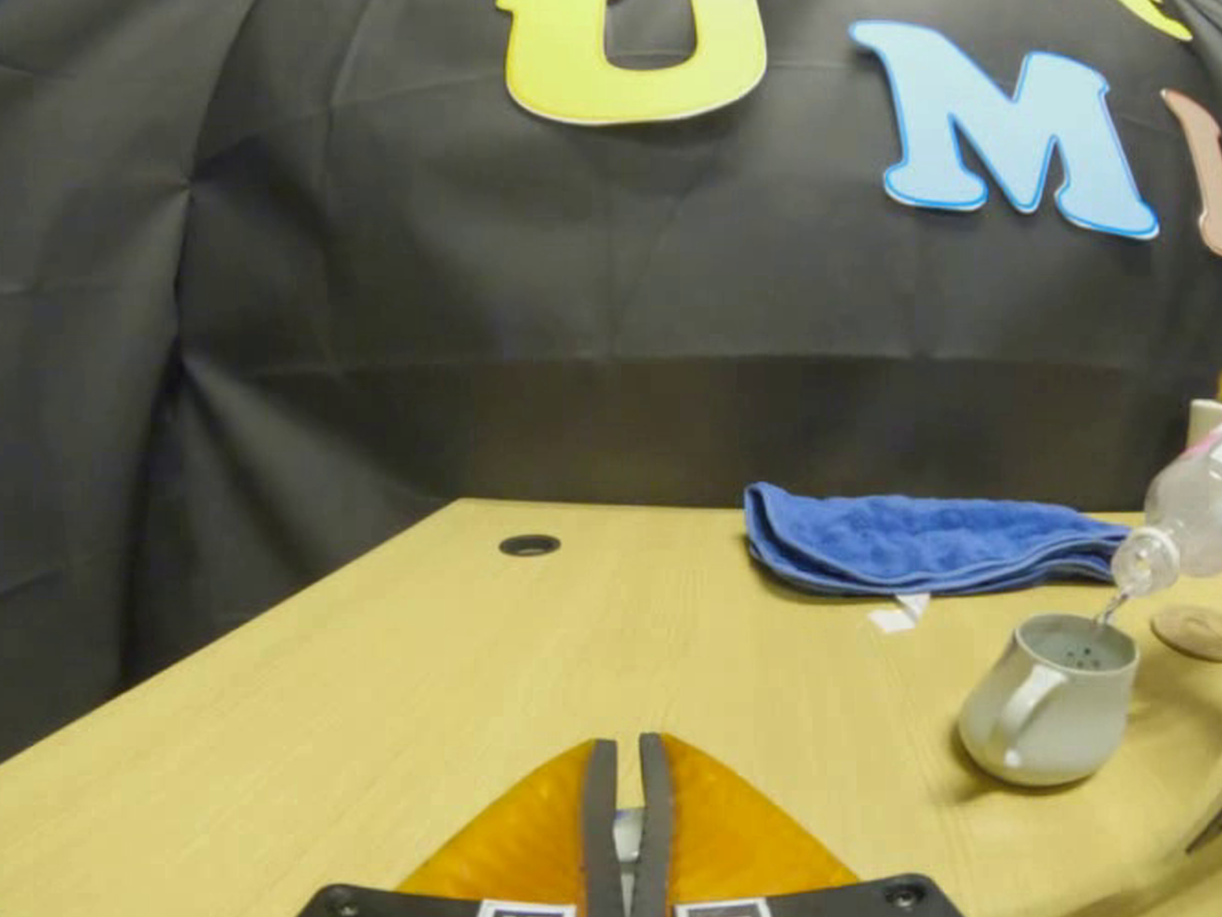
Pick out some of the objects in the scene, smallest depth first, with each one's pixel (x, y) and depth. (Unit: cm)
- white ceramic mug: [1053, 708], 17.3 cm
- blue towel: [860, 544], 45.2 cm

